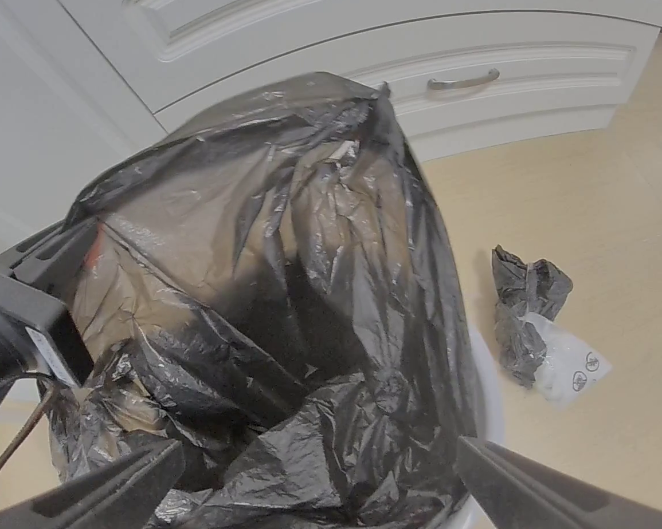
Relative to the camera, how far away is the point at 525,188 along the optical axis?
1.515 ft

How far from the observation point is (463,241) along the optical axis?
445 mm

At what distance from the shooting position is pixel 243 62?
294 mm

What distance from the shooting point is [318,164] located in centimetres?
14.9

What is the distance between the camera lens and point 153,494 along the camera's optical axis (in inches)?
2.51

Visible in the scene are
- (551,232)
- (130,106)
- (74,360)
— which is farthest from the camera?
(551,232)

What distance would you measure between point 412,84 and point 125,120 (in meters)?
0.372

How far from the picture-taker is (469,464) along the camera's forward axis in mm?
77

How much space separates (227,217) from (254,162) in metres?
0.032

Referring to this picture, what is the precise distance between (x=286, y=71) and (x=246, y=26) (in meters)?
0.072

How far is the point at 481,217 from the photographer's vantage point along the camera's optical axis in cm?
45.6

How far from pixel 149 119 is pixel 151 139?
3.2 centimetres

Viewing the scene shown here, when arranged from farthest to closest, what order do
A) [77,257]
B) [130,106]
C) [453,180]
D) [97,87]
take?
[453,180]
[130,106]
[97,87]
[77,257]

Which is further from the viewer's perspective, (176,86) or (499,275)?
(499,275)

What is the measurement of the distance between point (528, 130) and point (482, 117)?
129 millimetres

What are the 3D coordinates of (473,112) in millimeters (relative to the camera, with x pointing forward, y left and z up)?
(420, -223, 240)

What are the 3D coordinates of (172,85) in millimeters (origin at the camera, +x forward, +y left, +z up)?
(291, 178, 212)

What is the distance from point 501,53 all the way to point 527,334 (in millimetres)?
366

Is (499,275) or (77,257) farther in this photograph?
(499,275)

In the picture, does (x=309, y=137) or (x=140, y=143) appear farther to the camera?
(x=140, y=143)

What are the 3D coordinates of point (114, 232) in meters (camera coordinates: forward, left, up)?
(0.150, 0.127, 0.022)

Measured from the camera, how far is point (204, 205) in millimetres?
152

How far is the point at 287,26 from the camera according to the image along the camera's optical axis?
269 millimetres
